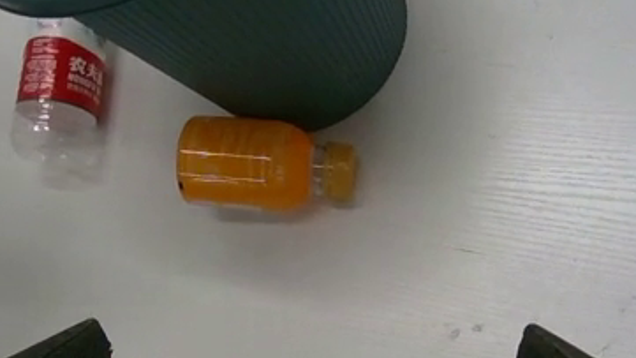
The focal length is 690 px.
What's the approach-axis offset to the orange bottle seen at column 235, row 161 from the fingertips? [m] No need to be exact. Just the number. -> 0.26
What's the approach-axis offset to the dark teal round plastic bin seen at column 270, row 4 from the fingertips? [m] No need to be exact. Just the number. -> 0.23
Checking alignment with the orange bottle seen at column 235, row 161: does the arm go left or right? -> left
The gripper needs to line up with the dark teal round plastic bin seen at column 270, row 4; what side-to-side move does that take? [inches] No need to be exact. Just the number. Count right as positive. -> -1
